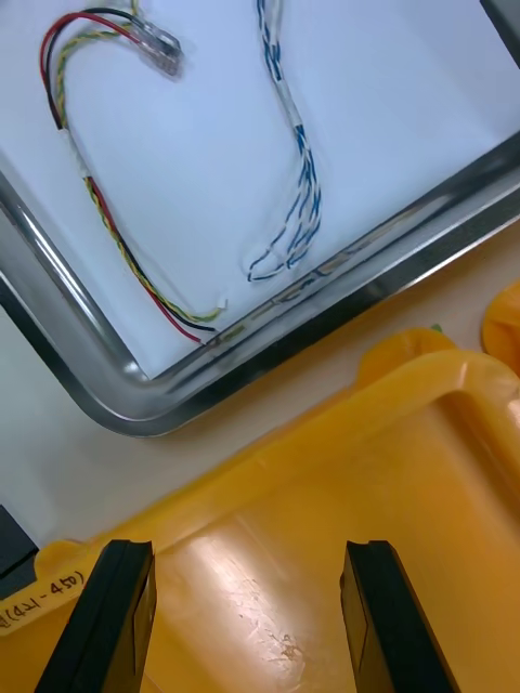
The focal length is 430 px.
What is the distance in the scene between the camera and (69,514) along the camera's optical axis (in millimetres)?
269

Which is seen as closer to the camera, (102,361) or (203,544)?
(102,361)

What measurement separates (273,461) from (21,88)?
209 millimetres

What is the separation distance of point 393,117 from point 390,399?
120mm

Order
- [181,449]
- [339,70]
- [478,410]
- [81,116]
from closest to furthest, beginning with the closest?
[478,410], [339,70], [81,116], [181,449]

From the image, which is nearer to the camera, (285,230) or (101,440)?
(285,230)

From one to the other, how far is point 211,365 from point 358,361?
0.237ft

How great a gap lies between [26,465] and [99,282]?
13.1cm

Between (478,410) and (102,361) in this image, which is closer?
(478,410)

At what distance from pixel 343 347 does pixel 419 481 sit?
0.082 metres

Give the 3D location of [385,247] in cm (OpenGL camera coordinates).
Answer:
(5.8, 4.3, -18.5)

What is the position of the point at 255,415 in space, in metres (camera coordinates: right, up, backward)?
(0.002, -0.037, -0.229)

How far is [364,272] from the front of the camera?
179mm

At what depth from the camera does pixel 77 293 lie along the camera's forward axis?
8.69 inches

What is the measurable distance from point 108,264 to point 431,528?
21.9 centimetres

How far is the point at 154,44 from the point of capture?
18.5 centimetres

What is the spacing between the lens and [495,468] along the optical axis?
0.690ft

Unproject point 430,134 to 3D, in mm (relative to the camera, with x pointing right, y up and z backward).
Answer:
(76, 89, -178)

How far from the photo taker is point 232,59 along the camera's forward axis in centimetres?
18.4

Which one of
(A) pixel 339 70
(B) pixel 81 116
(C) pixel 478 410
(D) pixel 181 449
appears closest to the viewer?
(C) pixel 478 410

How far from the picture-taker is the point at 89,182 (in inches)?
8.19

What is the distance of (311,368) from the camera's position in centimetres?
21.7

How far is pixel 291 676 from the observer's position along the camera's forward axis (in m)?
0.267
